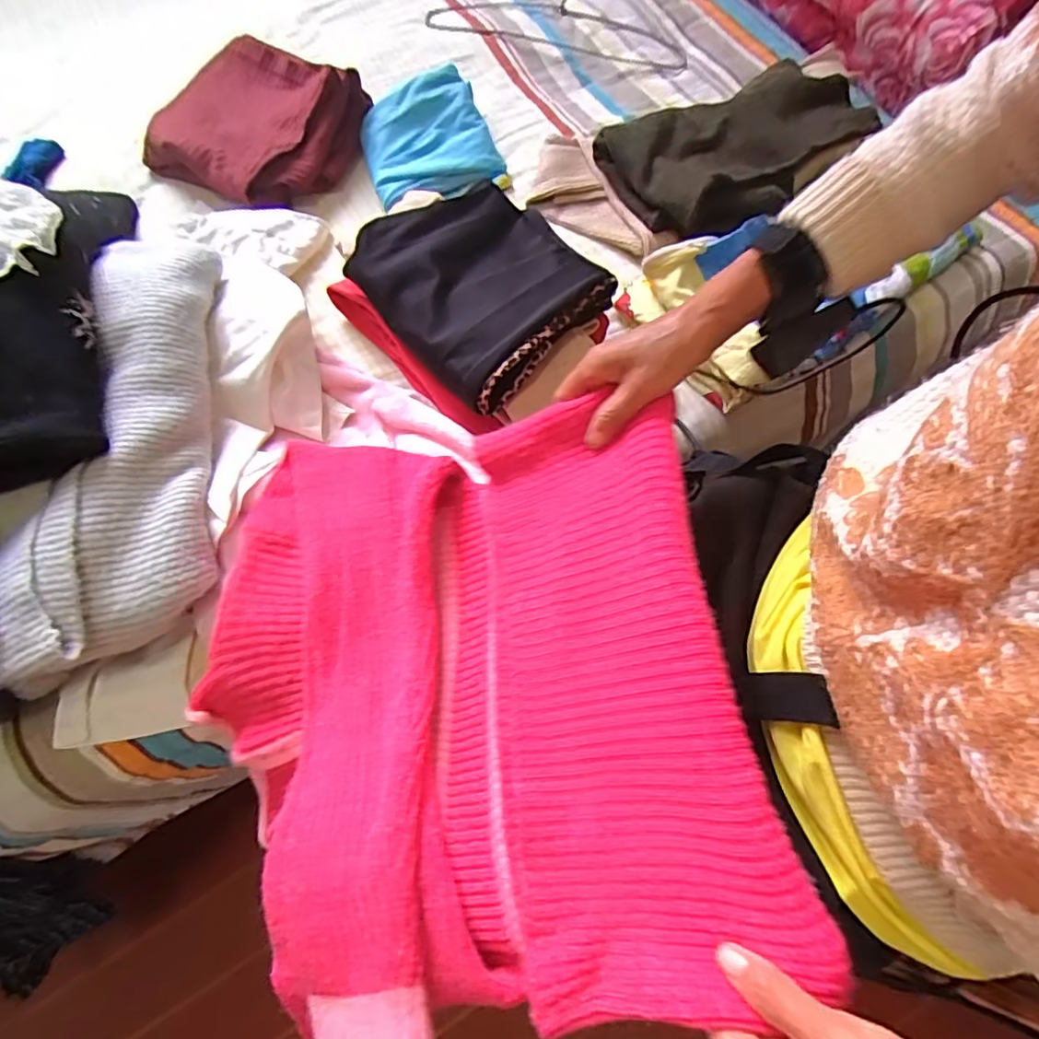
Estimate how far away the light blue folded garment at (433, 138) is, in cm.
69.9
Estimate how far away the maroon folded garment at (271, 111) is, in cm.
69.5
